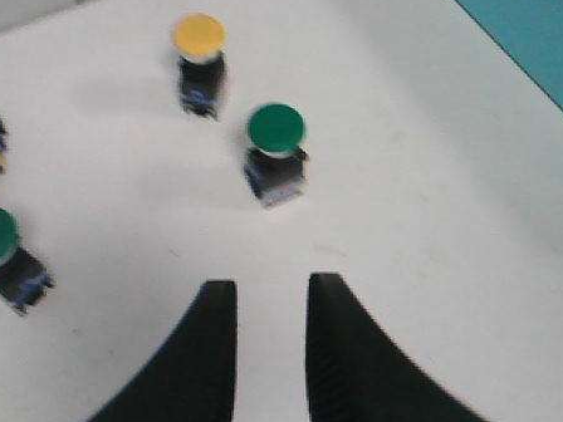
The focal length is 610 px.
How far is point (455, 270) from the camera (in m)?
0.436
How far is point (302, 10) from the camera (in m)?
0.566
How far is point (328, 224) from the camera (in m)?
0.453
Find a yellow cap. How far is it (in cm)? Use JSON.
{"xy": [197, 34], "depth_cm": 44.4}
